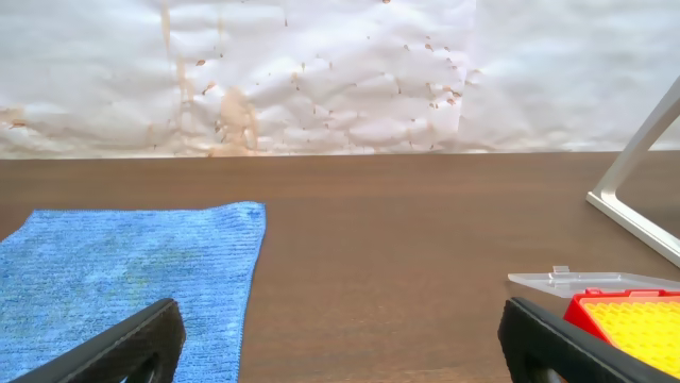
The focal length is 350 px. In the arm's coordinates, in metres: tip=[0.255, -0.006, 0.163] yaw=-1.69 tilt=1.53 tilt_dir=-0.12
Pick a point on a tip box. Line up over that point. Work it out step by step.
Tip box: at (629, 318)
Going straight down, the gripper lands: below the image
Error right in the image: about 0.206 m
Error up in the image: about 0.114 m
Image right, in the arm's axes = (cos(yaw), sin(yaw)) = (cos(-1.69), sin(-1.69)) = (-0.119, -0.993)
Image up, in the arm's axes = (-sin(yaw), cos(yaw)) = (0.993, -0.119)
Move = error right * image right + error up * image up = 0.206 * (-0.119, -0.993) + 0.114 * (0.993, -0.119) = (0.089, -0.218) m
Target = tip + move = (0.255, -0.006) + (0.089, -0.218) = (0.344, -0.224) m
Distance to move = sqrt(0.089^2 + (-0.218)^2) = 0.235 m
Lined up already (within 0.02 m)? 0.235 >= 0.02, so no
